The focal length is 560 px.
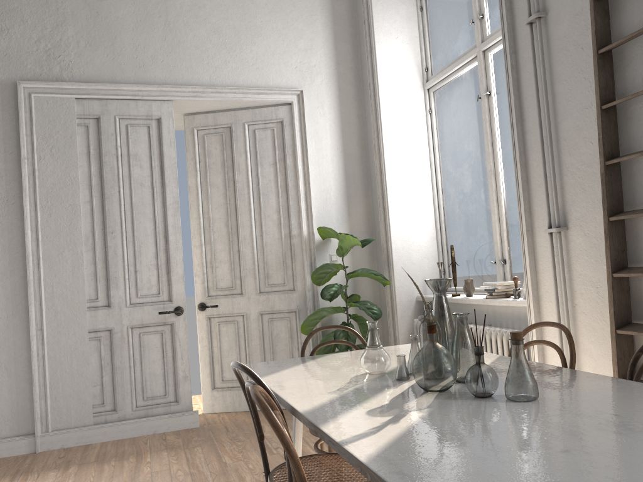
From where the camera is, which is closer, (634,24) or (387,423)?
(387,423)

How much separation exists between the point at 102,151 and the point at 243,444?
264 centimetres

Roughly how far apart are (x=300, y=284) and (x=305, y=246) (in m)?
0.35

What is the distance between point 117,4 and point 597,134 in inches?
158

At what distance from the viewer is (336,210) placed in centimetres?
524

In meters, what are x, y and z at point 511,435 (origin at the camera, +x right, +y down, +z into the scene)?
(0.48, 0.48, 1.41)

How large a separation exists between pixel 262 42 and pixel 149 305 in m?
2.59

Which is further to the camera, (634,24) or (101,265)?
(101,265)

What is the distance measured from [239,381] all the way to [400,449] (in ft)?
3.32

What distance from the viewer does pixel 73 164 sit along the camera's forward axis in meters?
4.56

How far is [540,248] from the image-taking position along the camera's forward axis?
124 inches

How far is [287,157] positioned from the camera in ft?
17.0

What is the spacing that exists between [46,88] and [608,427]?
464 centimetres

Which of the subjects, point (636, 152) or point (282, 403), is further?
point (636, 152)

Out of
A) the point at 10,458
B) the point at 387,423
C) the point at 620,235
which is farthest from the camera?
the point at 10,458

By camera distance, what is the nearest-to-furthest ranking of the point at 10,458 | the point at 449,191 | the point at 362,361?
the point at 362,361
the point at 10,458
the point at 449,191

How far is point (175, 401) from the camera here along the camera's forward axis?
472 cm

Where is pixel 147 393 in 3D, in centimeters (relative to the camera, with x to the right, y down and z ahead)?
(-145, 124, 466)

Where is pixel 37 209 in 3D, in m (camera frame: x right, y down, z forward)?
(-2.27, -0.29, 4.44)

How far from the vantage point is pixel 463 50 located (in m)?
4.63

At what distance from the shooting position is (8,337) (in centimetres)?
433

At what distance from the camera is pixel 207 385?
516 cm

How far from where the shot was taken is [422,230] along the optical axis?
201 inches
